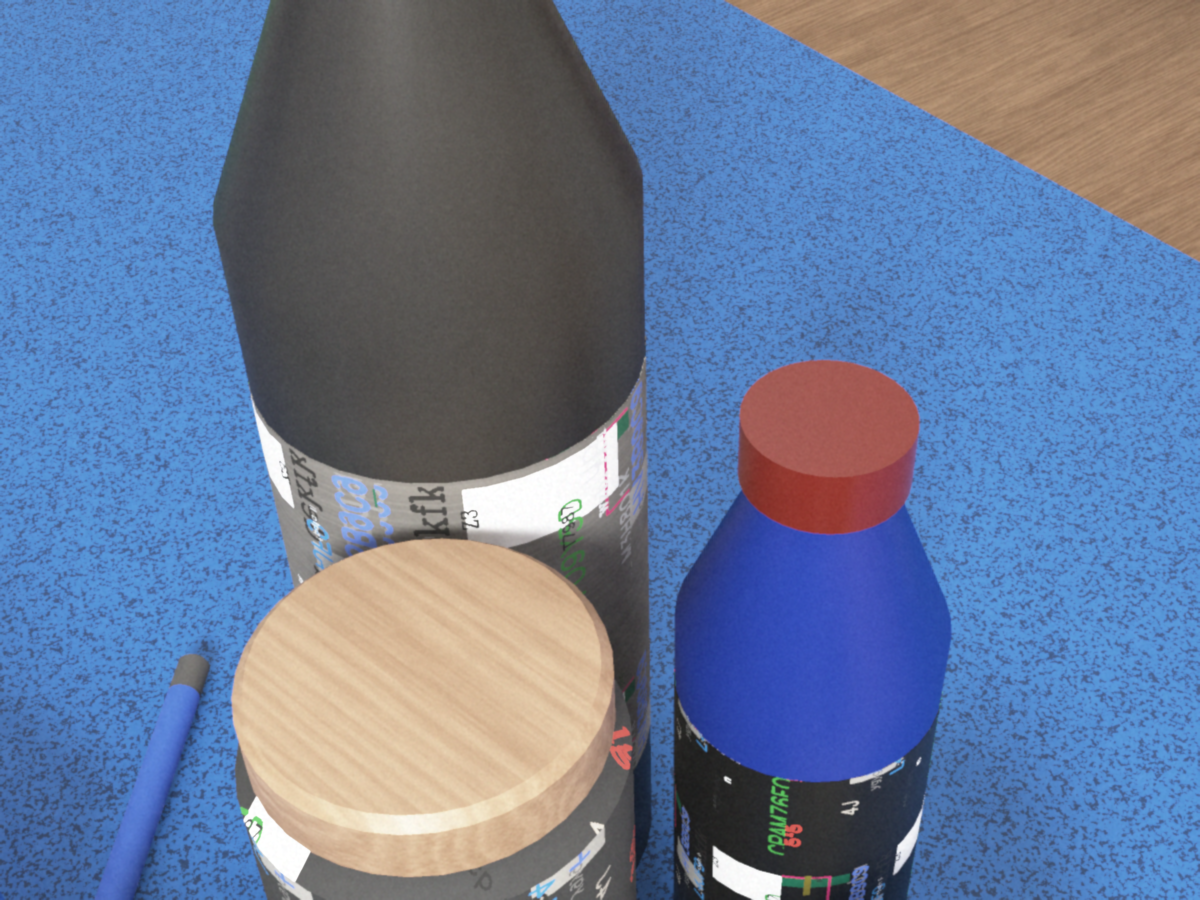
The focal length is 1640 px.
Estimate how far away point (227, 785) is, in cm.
42.4
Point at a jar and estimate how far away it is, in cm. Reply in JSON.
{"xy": [435, 733], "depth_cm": 25.4}
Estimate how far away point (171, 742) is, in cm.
42.5
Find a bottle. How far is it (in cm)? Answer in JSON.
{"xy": [809, 653], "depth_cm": 28.5}
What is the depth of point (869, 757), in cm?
29.8
